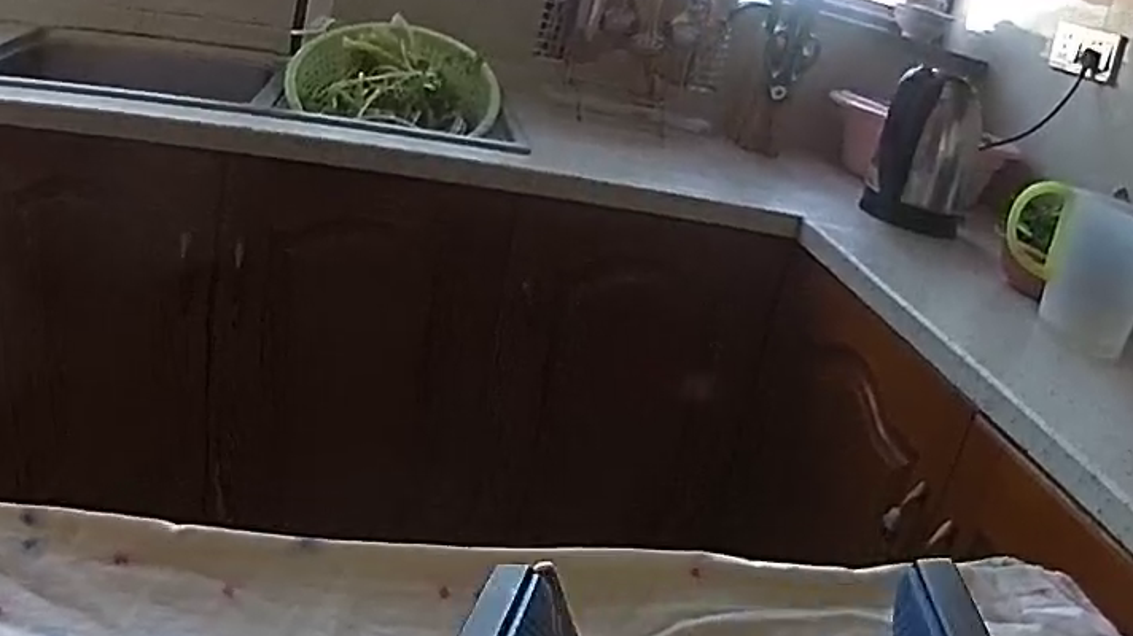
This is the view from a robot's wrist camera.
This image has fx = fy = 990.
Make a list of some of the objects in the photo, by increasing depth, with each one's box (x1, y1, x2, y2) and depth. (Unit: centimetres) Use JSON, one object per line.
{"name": "green colander", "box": [285, 16, 501, 137], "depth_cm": 130.3}
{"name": "electric kettle", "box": [861, 64, 983, 237], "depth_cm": 133.5}

